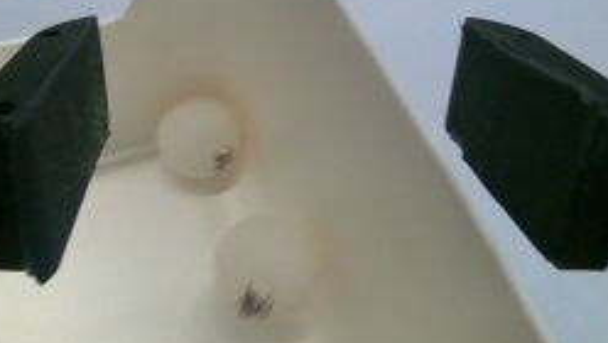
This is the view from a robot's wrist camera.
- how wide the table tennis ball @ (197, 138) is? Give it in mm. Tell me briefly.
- The table tennis ball @ (197, 138) is roughly 43 millimetres across.
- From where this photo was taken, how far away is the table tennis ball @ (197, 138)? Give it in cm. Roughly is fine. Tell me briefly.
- From the lens, the table tennis ball @ (197, 138) is about 28 centimetres away.
